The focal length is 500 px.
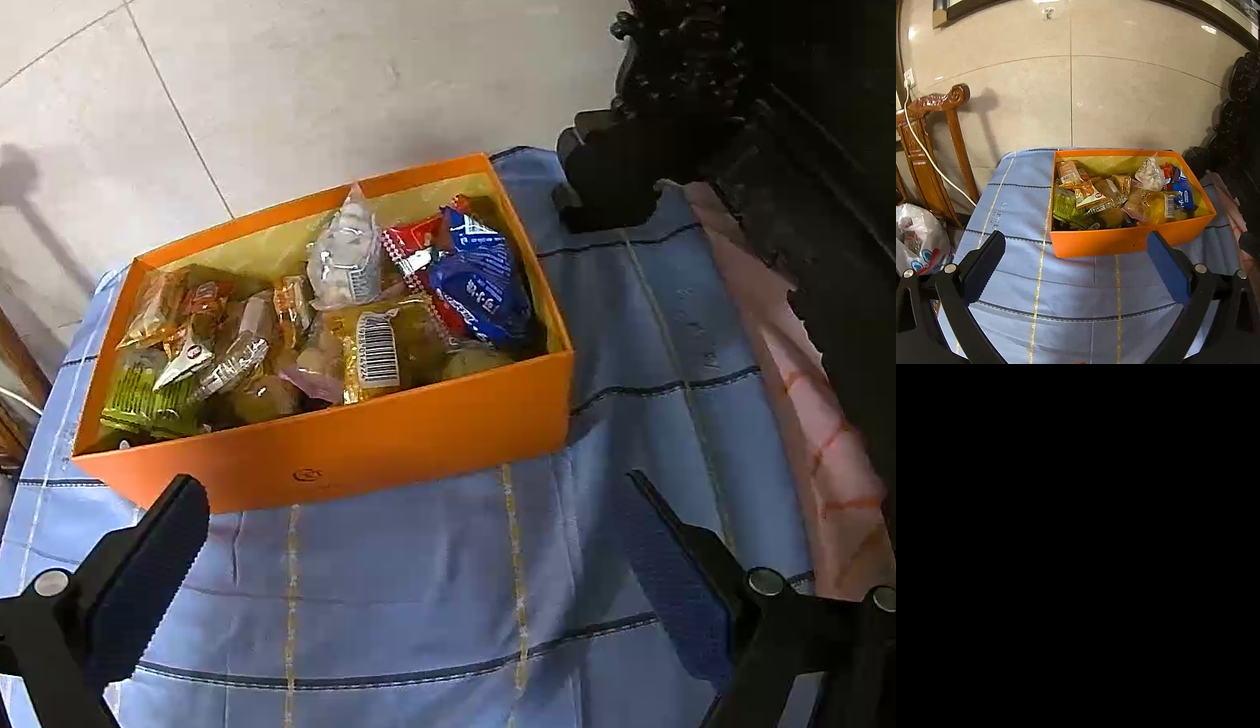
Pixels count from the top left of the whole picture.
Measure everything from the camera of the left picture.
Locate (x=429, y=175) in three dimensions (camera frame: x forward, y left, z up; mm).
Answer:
(393, 14, 154)

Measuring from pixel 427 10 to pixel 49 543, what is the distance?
0.626 metres

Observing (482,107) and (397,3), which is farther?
(482,107)

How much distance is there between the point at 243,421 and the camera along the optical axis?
0.348 m

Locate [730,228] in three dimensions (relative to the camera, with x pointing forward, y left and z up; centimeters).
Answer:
(42.4, -27.9, 12.6)

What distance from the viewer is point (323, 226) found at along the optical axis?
0.411m

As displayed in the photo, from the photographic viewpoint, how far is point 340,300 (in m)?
0.322

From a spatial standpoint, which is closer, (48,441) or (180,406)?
(180,406)

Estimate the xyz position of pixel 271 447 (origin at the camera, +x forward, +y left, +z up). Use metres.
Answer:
(0.280, 0.103, -0.051)

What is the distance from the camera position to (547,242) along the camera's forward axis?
46.8cm

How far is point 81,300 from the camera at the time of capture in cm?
63.3

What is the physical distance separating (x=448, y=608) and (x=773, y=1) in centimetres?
52.4

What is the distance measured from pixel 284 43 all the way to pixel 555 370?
0.389m

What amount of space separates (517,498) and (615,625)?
4.36 inches

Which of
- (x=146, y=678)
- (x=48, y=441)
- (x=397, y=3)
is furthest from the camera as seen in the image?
(x=48, y=441)

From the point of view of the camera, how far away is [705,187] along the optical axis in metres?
0.457

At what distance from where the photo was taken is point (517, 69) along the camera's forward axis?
42.7 centimetres

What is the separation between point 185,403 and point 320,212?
7.60 inches

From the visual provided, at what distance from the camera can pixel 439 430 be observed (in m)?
0.292

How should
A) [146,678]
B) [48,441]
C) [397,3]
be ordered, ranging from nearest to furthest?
[146,678], [397,3], [48,441]

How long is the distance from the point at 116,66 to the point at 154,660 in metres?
0.557

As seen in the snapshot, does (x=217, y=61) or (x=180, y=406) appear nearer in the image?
(x=180, y=406)

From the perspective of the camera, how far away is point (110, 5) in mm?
310
